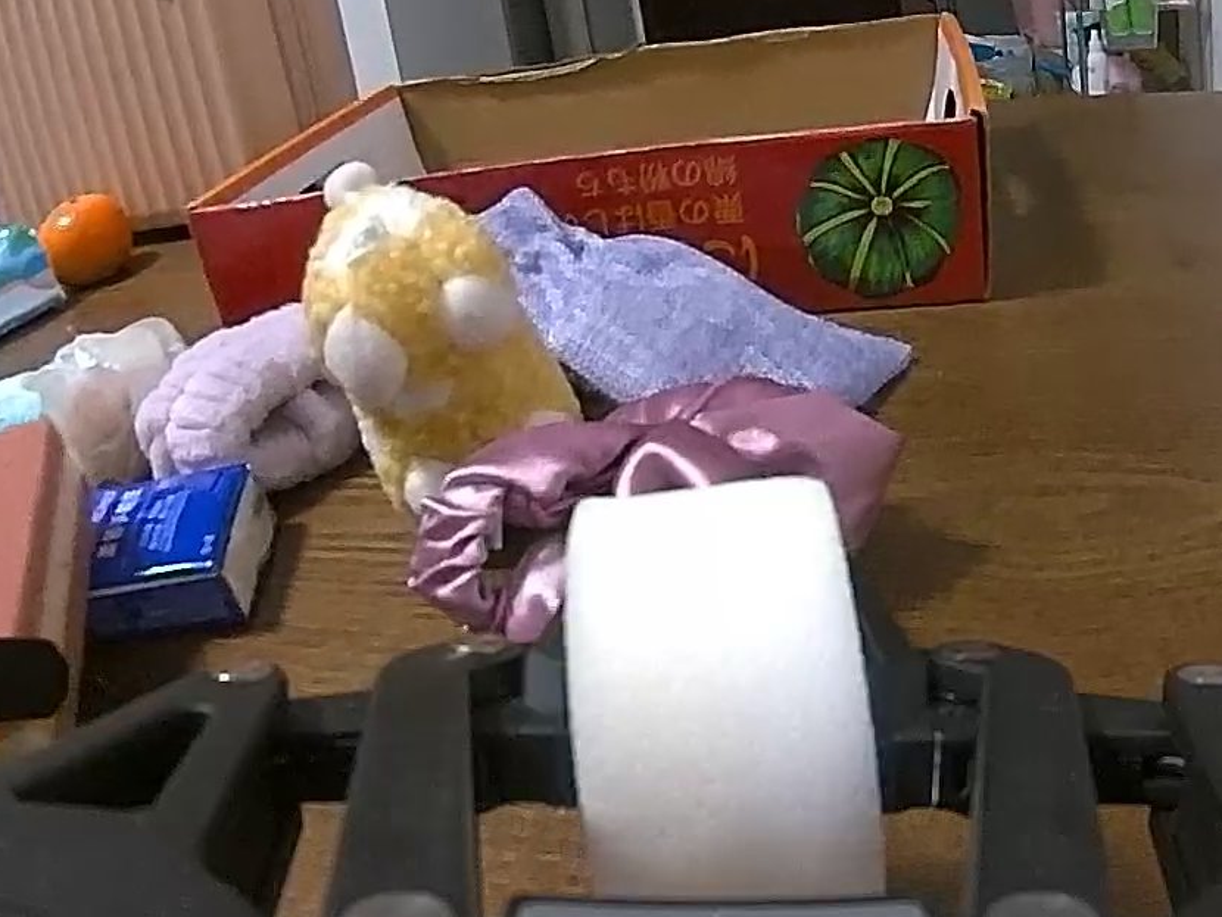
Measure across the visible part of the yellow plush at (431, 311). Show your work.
True size ≈ 5.2 cm
Opposite edges: (325, 367), (510, 271)
Size in pixels = √((510 - 325)² + (367 - 271)²) = 208 px
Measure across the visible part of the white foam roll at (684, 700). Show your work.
True size ≈ 2.7 cm
Opposite edges: (568, 713), (865, 682)
Size in pixels = √((865 - 568)² + (713 - 682)²) = 299 px
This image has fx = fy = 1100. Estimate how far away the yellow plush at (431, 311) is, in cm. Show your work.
Distance from the camera = focal length × true size / size in pixels = 1100 × 5.2 / 208 = 27.5 cm
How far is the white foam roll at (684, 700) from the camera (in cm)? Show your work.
Distance from the camera = focal length × true size / size in pixels = 1100 × 2.7 / 299 = 9.9 cm
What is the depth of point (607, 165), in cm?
39.1
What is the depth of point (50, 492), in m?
0.244
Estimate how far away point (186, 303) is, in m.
0.551
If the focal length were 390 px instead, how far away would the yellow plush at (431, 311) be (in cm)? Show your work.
Distance from the camera = focal length × true size / size in pixels = 390 × 5.2 / 208 = 9.8 cm
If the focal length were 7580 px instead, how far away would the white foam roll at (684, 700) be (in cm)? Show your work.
Distance from the camera = focal length × true size / size in pixels = 7580 × 2.7 / 299 = 68.4 cm
